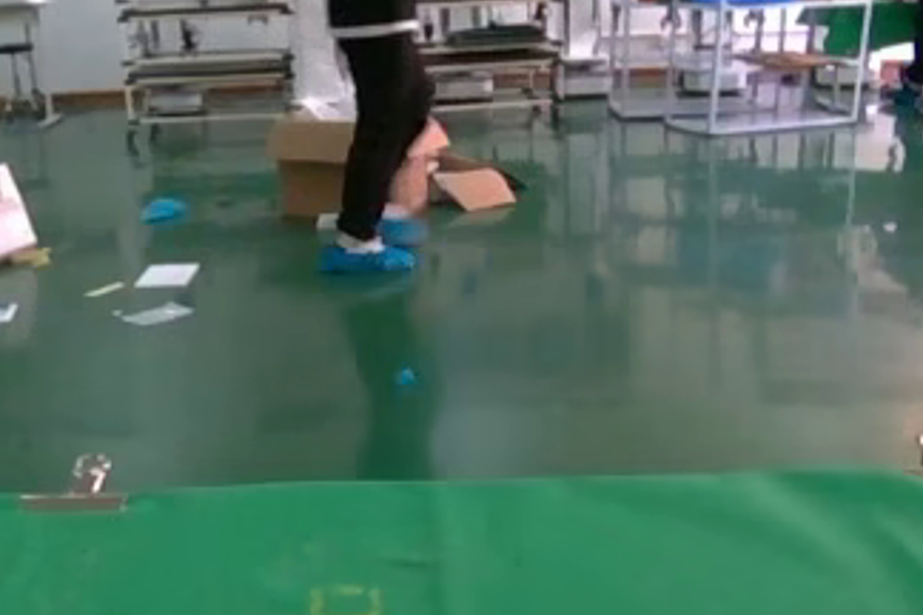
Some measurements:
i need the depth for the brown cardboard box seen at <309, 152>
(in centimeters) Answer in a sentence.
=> The distance between the camera and the brown cardboard box seen at <309, 152> comes out to 442.9 cm.
